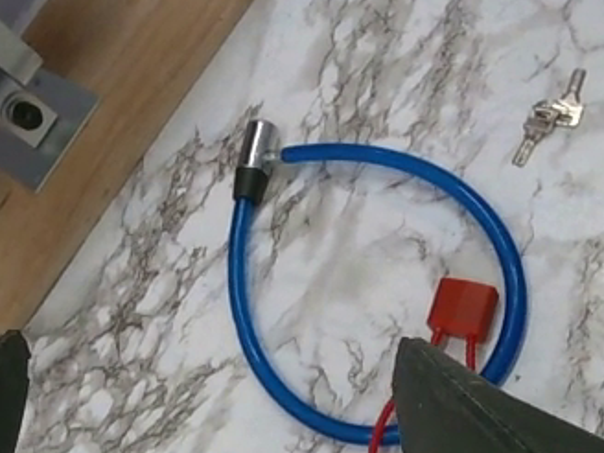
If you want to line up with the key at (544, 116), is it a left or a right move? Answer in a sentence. Relative to my fingers, the key at (544, 116) is on my right.
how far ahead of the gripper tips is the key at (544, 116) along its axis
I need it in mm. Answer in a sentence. The gripper's remaining advance to be level with the key at (544, 116) is 278 millimeters.
